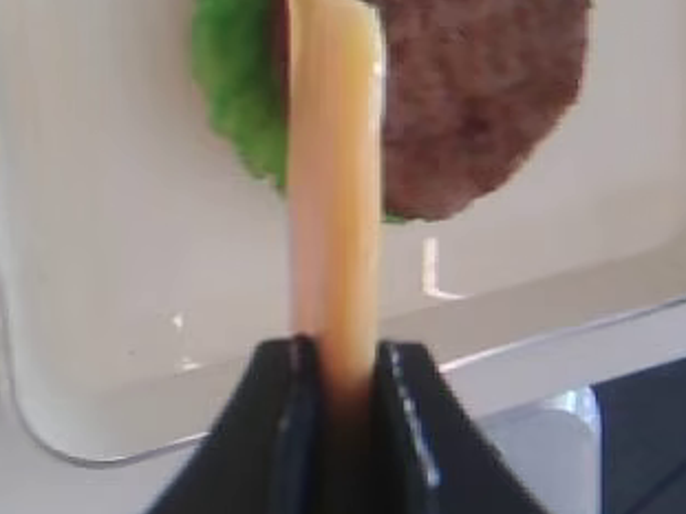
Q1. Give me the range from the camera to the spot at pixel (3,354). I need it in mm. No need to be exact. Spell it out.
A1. two hundred eighty-nine millimetres

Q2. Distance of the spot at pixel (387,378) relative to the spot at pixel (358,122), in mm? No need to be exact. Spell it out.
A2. twenty-six millimetres

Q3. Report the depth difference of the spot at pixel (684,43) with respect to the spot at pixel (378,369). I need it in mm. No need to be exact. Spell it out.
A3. two hundred fifty-two millimetres

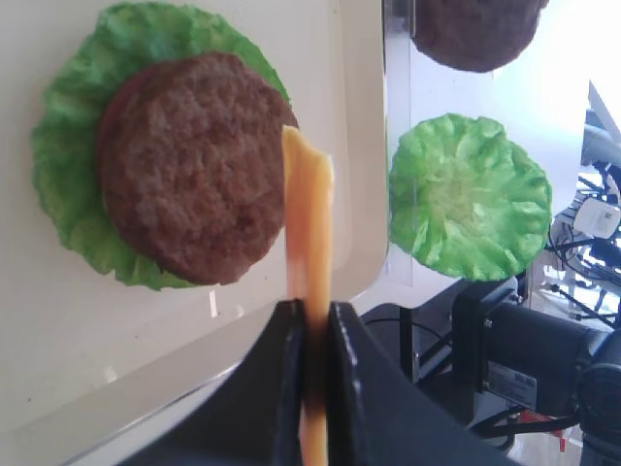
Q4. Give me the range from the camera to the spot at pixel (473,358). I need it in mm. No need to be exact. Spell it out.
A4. four hundred ninety-two millimetres

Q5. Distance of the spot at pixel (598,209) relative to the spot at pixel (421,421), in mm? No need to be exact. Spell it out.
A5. one thousand one hundred seventy-six millimetres

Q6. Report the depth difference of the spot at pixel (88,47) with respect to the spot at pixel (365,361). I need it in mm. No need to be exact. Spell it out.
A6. eighty-three millimetres

